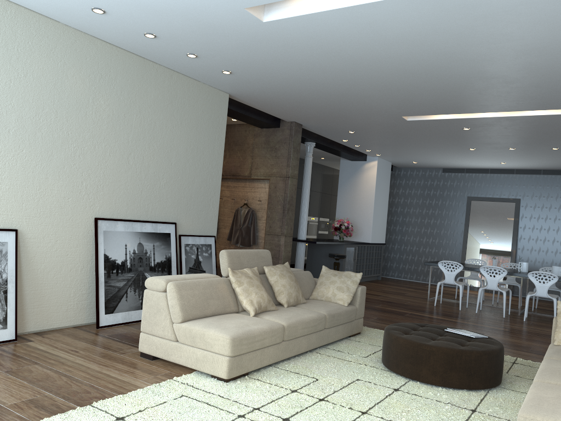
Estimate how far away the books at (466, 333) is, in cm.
456.7
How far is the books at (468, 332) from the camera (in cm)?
457.7
